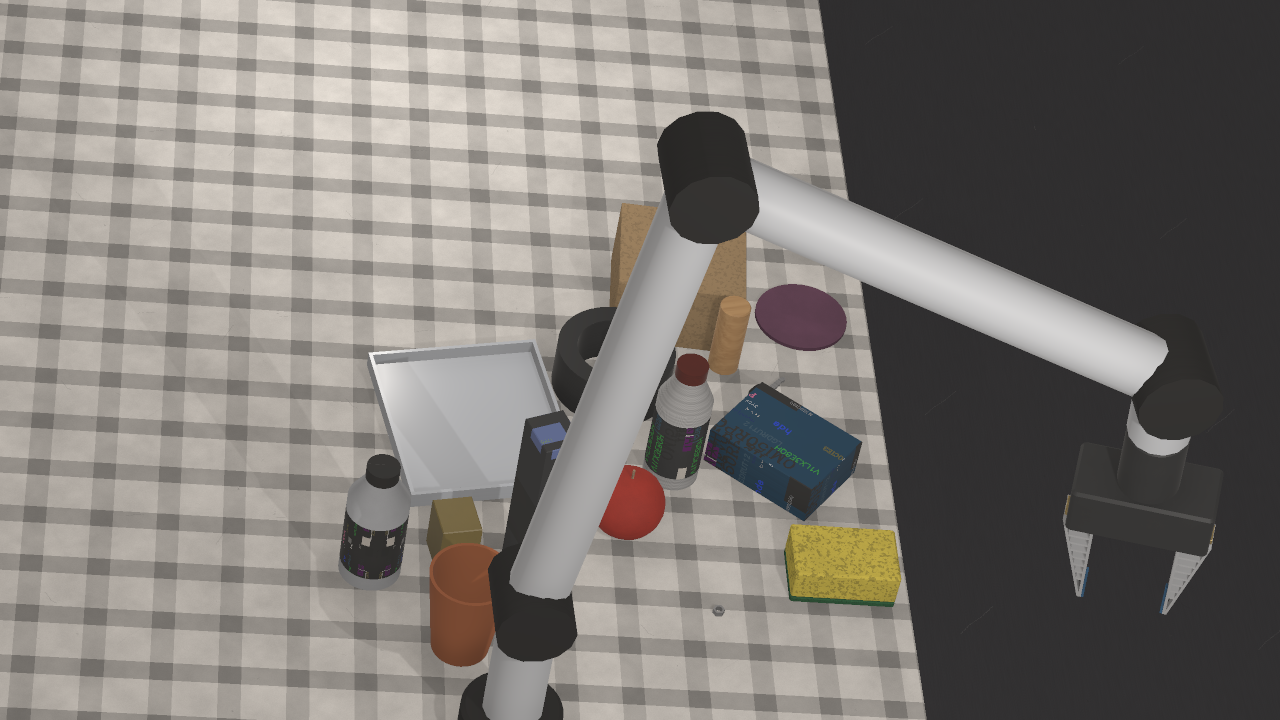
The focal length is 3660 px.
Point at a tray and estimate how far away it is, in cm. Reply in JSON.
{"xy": [460, 414], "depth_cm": 345.0}
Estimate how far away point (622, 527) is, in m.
3.332
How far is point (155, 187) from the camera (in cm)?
361.9
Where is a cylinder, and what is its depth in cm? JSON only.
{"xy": [729, 335], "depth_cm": 350.8}
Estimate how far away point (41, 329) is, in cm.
345.3
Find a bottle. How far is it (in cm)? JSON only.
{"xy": [375, 526], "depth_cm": 322.0}
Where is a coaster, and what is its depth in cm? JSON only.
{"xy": [800, 317], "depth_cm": 361.6}
